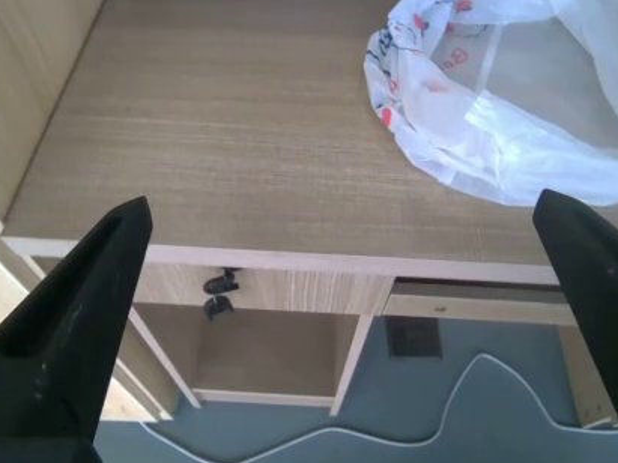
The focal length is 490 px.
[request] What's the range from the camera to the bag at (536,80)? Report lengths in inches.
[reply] Around 19.6 in.
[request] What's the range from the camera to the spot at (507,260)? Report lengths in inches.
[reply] Around 15.2 in.
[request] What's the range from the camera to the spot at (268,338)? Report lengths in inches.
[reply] Around 36.8 in.
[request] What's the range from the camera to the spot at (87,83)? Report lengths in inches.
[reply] Around 18.6 in.
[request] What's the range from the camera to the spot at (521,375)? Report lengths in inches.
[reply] Around 42.0 in.
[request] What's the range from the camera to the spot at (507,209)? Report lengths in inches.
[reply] Around 16.3 in.
